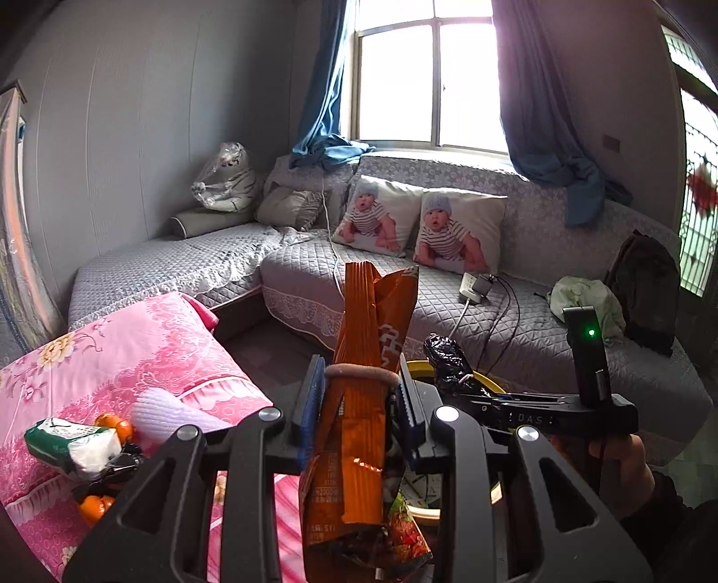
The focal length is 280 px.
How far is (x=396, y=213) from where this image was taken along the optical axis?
125.3 cm

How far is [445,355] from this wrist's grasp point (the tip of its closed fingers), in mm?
186

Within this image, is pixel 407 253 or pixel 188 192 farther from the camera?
pixel 188 192

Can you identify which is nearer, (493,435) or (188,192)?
(493,435)

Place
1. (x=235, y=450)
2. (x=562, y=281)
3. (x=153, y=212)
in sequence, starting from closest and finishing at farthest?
(x=235, y=450), (x=562, y=281), (x=153, y=212)

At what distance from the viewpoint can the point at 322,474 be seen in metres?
0.08

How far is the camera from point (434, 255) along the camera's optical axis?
44.80 inches

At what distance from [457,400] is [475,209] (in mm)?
1015

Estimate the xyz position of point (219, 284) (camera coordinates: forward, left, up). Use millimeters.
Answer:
(1063, 591, 28)

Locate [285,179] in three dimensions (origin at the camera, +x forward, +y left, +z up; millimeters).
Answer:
(1830, 533, 808)

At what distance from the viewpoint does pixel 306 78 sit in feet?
6.02

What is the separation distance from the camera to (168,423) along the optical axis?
0.23 meters

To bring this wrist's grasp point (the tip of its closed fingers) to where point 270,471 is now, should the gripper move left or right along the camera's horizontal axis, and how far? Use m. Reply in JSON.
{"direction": "left", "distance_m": 0.025}

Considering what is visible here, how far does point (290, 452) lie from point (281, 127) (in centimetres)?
256.1

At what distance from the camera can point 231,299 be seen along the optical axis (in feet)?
3.67

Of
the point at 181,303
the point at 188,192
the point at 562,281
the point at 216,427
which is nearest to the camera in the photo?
the point at 216,427

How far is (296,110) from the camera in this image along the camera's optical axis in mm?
2017

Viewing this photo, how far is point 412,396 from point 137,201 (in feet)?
6.77

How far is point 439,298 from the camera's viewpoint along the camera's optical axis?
0.87 m

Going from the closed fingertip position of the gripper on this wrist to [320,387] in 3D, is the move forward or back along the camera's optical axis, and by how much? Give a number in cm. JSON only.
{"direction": "back", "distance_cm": 2.8}

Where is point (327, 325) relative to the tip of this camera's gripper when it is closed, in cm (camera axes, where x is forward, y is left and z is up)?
(87.3, 11.6, -8.9)

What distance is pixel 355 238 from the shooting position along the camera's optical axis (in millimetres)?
1310

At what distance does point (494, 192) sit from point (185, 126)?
2.03 m

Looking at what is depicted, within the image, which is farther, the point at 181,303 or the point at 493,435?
the point at 181,303

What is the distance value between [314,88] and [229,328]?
164.5cm

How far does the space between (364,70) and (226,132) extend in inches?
47.07

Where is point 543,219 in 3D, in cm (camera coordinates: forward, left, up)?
(102.7, -84.4, 33.2)
